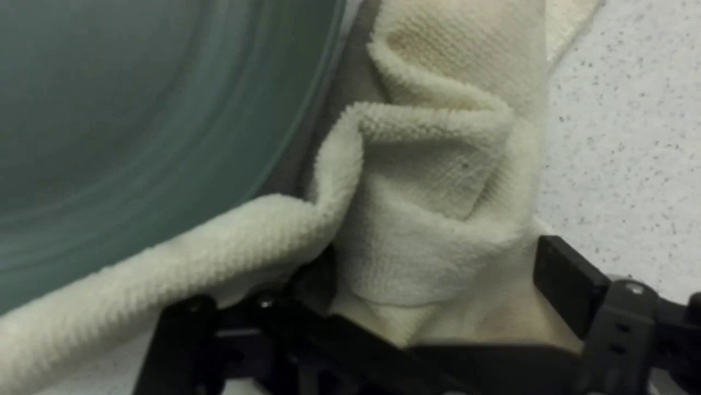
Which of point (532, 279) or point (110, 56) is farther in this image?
point (532, 279)

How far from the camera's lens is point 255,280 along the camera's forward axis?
11.8 centimetres

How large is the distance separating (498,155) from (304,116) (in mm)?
65

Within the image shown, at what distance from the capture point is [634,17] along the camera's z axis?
0.16m

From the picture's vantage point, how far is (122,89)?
0.13m

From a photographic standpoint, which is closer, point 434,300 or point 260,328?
point 260,328

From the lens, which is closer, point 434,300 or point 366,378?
point 366,378

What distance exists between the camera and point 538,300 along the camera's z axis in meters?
0.16

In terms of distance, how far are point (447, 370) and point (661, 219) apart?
150 millimetres

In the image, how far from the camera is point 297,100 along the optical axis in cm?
13.5

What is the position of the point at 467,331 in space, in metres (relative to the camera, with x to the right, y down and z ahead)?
(0.047, 0.053, 0.161)

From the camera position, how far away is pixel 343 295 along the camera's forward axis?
5.64 inches

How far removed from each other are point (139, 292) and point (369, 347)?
0.06 m

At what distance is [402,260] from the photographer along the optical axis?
0.432 feet

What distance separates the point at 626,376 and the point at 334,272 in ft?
0.29

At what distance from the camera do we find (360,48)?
127 mm

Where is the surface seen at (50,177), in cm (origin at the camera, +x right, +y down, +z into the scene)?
(-9.6, -0.7, 12.8)
